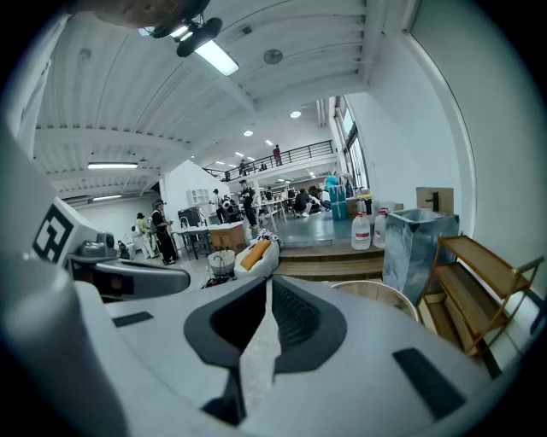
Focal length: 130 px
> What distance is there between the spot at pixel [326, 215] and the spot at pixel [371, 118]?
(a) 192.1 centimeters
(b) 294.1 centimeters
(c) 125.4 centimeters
(b) 294.1 centimeters
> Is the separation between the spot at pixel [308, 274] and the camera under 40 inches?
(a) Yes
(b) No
(b) No
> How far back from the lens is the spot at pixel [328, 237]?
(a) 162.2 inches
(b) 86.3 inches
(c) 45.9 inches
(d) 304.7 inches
(b) 86.3 inches
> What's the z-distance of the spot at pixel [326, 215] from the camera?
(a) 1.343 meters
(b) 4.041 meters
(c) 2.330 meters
(b) 4.041 meters
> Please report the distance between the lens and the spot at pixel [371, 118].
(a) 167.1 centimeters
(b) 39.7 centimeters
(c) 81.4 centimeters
(a) 167.1 centimeters
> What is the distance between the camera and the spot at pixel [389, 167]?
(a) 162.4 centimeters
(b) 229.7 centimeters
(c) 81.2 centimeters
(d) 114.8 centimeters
(a) 162.4 centimeters
